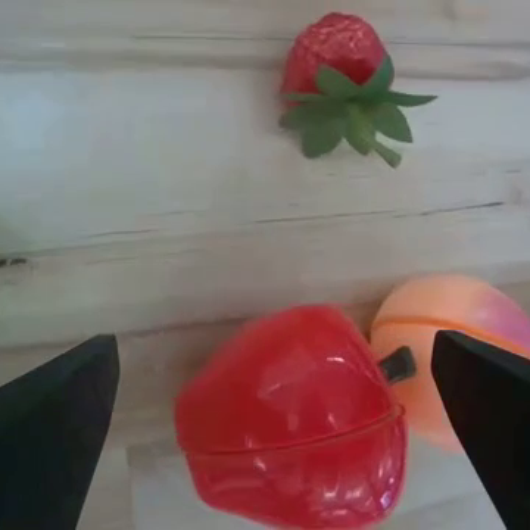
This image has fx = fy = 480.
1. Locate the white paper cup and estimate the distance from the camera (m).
I'd need a view that shows the white paper cup, and this one doesn't.
